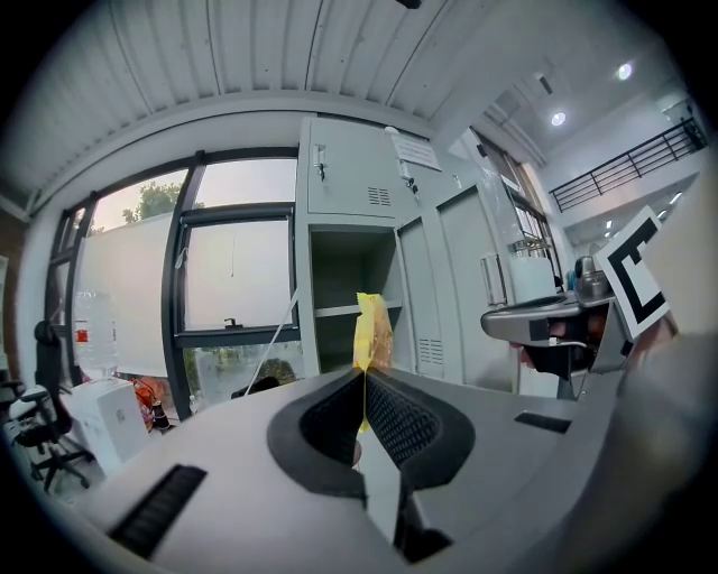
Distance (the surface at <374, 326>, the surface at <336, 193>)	425 mm
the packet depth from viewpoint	123 mm
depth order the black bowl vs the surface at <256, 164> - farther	can't see any black bowl
